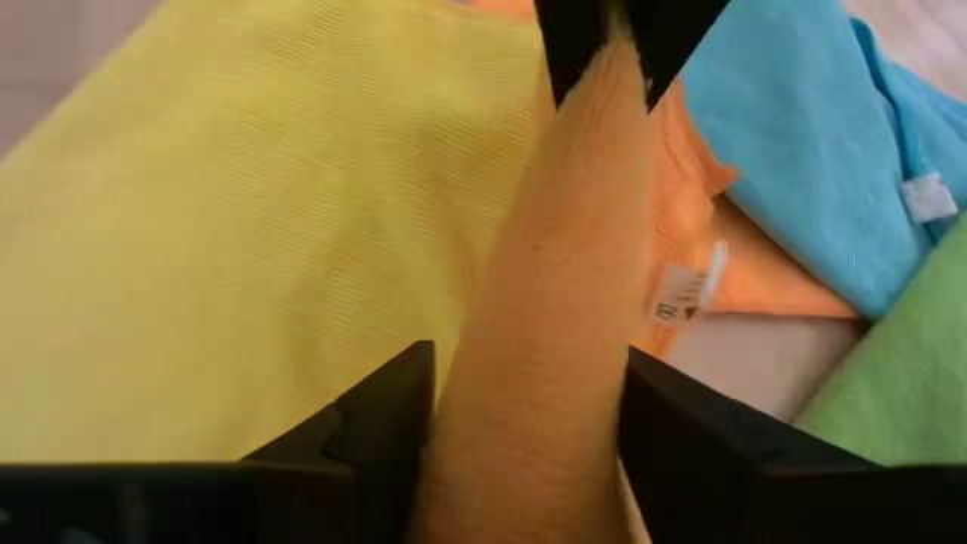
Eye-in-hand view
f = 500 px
Measured from the gripper's fingertips, which is farther: the blue towel at pixel (831,126) or the small white label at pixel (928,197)? -> The small white label.
Tell me the move, in the camera's own directions (left/right, up/down, forward/back), that brings the green towel at pixel (887,410) to where the small white label at pixel (928,197) is. -> 2in to the right, 3in up, 2in forward.
